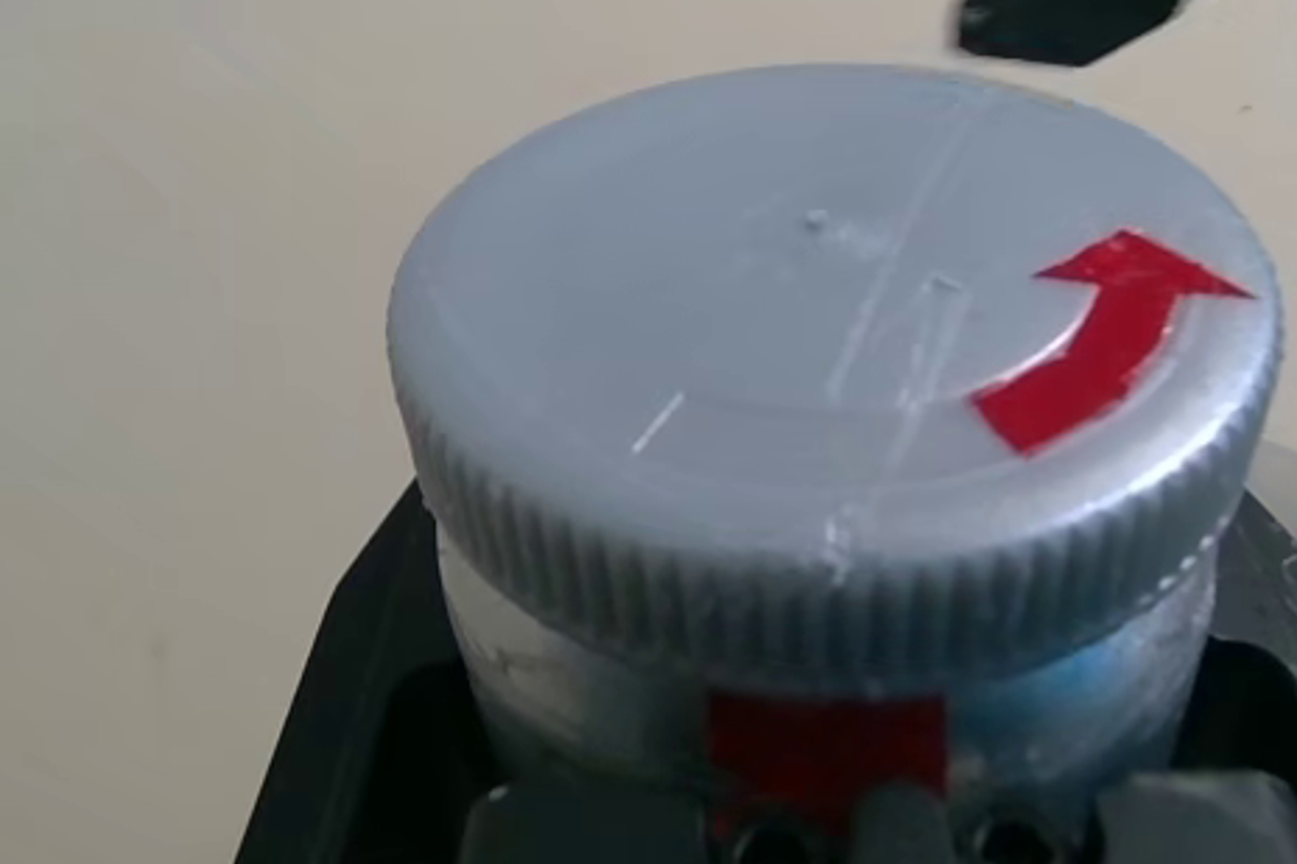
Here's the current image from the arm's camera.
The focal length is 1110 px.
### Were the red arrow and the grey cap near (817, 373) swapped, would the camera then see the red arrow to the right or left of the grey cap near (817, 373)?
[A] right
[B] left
B

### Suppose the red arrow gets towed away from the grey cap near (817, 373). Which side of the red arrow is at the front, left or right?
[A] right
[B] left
A

